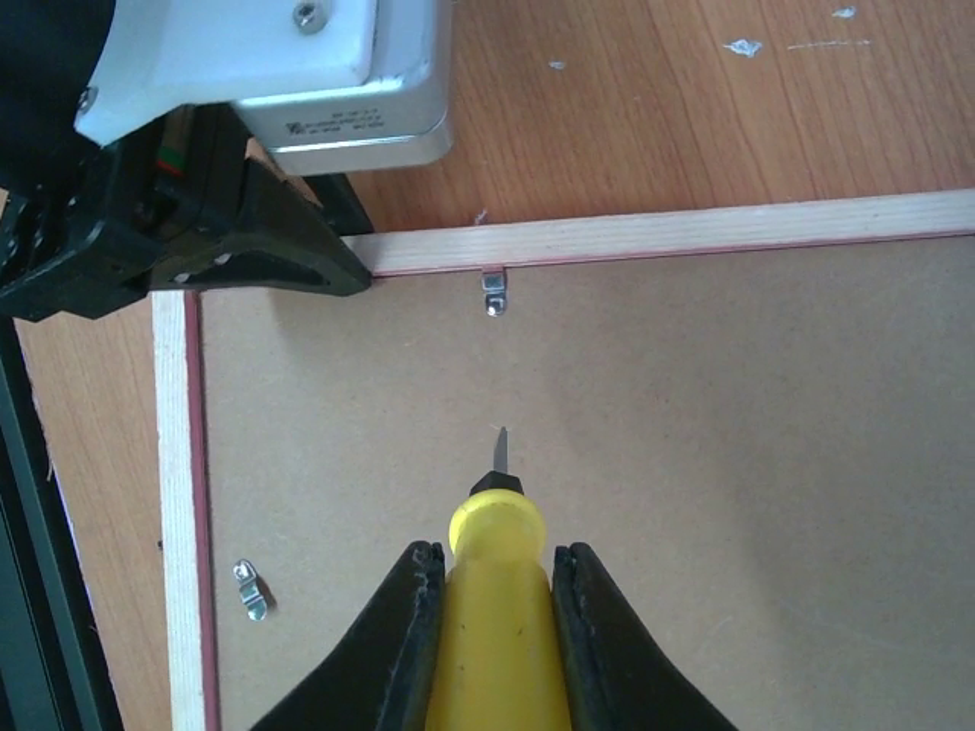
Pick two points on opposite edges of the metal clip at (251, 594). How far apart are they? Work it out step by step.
Actual span ≈ 2.5 cm
Edge pixels: (241, 561), (260, 620)
Span in the image = √((260 − 241)² + (620 − 561)²) = 62 px
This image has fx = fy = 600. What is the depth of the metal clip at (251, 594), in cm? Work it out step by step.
Distance from the camera = focal length × actual span ÷ span in the image = 600 × 2.5 ÷ 62 = 24.2 cm
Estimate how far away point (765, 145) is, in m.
0.223
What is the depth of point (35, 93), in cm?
12.2
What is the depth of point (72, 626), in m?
0.250
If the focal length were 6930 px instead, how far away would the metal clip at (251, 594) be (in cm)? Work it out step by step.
Distance from the camera = focal length × actual span ÷ span in the image = 6930 × 2.5 ÷ 62 = 279.4 cm
